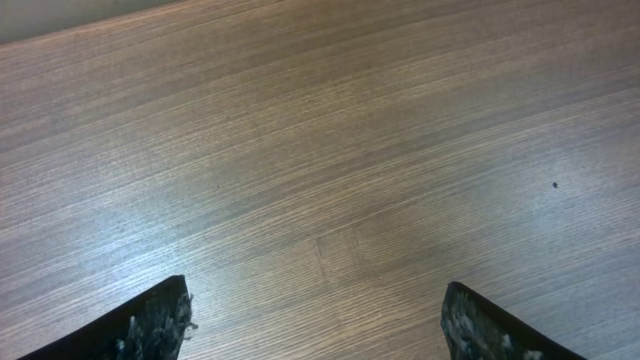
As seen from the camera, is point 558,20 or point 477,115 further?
point 558,20

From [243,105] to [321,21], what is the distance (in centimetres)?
12.5

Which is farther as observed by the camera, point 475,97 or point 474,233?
point 475,97

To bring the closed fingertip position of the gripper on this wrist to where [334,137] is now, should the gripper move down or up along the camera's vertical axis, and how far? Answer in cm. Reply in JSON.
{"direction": "up", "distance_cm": 7.7}

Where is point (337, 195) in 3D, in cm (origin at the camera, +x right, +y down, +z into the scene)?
(1.7, 1.4, 31.4)

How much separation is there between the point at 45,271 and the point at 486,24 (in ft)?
1.664

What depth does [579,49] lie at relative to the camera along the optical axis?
353mm

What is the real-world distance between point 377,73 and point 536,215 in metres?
0.214

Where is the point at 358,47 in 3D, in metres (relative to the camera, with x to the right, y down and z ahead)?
(0.041, -0.142, 0.343)

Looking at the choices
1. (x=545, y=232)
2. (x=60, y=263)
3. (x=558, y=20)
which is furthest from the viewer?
(x=558, y=20)

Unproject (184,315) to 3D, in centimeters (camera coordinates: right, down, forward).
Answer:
(-3.9, 3.9, 9.3)

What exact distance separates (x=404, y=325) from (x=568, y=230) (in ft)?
0.619

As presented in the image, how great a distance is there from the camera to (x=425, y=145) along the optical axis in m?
0.327

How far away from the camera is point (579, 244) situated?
0.314m

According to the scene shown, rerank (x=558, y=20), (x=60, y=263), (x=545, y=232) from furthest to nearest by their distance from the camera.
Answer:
(x=558, y=20)
(x=545, y=232)
(x=60, y=263)

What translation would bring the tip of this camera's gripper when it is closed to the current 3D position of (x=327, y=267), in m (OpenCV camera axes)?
(0.008, 0.047, 0.207)

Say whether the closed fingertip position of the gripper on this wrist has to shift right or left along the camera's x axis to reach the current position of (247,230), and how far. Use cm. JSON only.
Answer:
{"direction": "left", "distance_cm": 6.8}

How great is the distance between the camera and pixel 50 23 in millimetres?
331

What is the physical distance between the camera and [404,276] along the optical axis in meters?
0.303

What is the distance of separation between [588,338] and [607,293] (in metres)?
0.047

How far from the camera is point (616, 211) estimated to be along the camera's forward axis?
322 millimetres

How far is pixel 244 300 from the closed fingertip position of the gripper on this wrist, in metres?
0.223

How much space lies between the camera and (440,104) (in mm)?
335

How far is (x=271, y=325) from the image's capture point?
11.46 inches

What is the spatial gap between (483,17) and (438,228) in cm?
24.0

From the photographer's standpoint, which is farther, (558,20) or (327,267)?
(558,20)

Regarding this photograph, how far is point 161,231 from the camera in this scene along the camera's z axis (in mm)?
302
